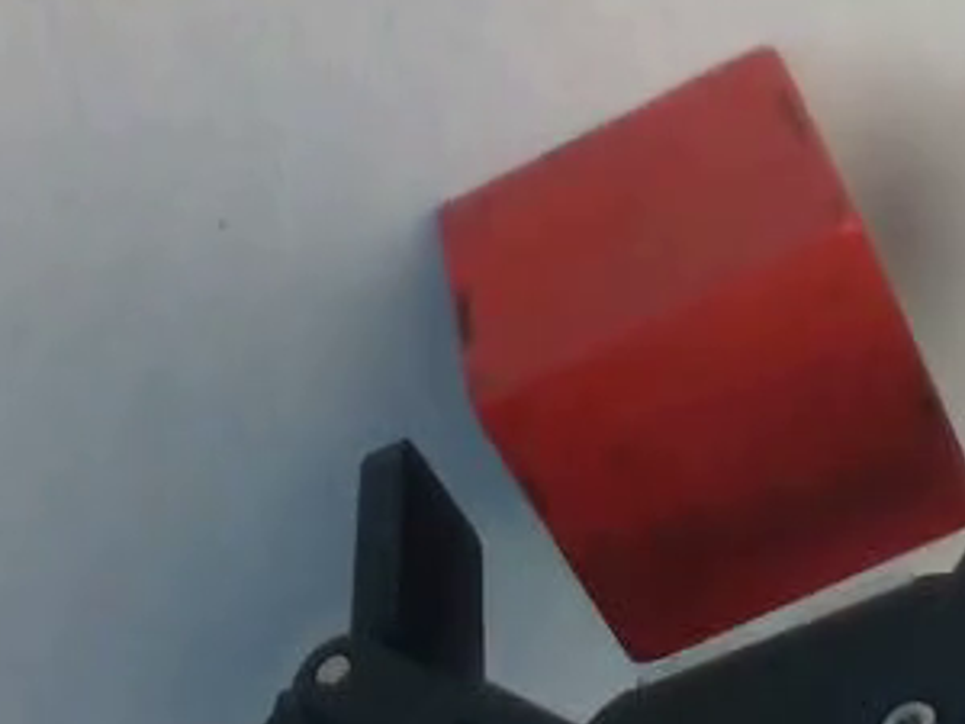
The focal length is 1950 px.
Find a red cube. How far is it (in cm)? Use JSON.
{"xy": [712, 410], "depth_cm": 22.8}
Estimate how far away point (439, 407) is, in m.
0.287
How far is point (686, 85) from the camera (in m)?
0.257
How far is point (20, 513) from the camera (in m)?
0.292
